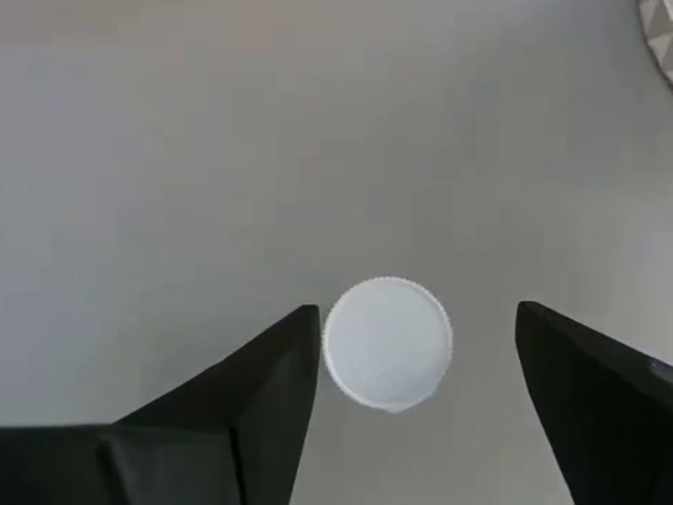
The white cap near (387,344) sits 3.0 cm from the gripper's fingertips.
